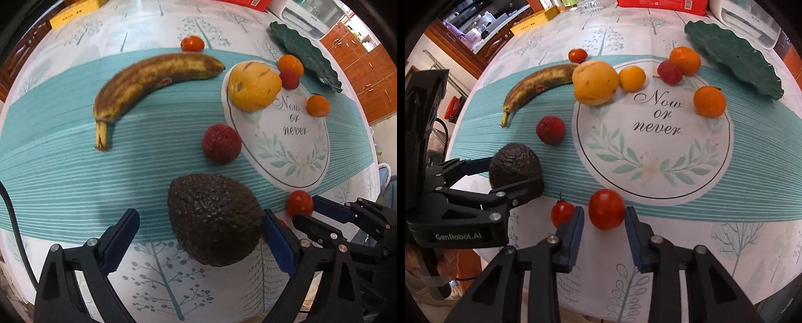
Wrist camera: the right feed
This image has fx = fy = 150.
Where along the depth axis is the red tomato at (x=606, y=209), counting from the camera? 12.1 centimetres
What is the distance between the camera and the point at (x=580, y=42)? 22.4 centimetres
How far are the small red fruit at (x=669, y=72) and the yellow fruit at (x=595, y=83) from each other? 9.3 centimetres
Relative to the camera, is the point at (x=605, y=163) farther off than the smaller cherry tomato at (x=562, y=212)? yes
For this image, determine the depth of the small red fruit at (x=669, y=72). 14.2 centimetres
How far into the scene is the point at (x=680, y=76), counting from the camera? 14.2 centimetres
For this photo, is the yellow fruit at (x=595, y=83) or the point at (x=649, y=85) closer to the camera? the yellow fruit at (x=595, y=83)
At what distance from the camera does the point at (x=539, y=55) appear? 24.3 centimetres
